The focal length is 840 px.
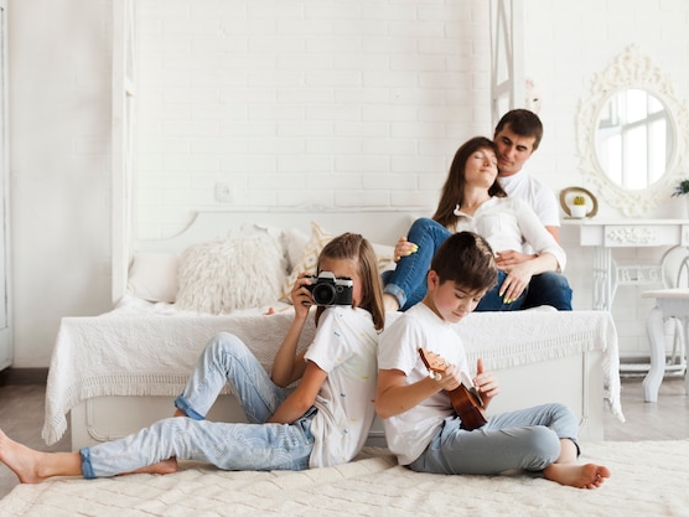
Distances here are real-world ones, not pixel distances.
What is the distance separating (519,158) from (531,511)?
5.35 ft

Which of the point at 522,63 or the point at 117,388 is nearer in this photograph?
the point at 117,388

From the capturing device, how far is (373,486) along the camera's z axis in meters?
2.05

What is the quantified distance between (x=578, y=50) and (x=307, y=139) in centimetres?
146

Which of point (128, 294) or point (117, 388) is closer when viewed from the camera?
point (117, 388)

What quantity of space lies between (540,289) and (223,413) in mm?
1090

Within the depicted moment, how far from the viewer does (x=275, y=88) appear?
4016 mm

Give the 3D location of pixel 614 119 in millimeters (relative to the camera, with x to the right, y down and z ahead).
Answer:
(1379, -710, 4259)

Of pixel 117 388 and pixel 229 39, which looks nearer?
pixel 117 388

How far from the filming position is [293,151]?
402 centimetres

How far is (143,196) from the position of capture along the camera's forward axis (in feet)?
13.1

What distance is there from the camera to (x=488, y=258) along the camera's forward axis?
210 centimetres

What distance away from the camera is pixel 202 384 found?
2.21 meters

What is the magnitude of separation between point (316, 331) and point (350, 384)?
0.56 feet

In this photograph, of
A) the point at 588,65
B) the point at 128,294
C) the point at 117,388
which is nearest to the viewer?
the point at 117,388

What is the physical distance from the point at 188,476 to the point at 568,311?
1210 millimetres

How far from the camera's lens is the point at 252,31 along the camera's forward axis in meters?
4.00

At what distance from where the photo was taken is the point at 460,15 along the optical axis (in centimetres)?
407

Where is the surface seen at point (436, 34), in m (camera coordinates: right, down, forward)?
(0.45, -1.09, 4.07)

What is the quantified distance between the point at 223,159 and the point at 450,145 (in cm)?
110

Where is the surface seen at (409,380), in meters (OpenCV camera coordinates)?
(0.17, 0.31, 2.14)

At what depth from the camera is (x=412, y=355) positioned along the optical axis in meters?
2.09

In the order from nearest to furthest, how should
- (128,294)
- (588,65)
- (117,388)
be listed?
(117,388), (128,294), (588,65)
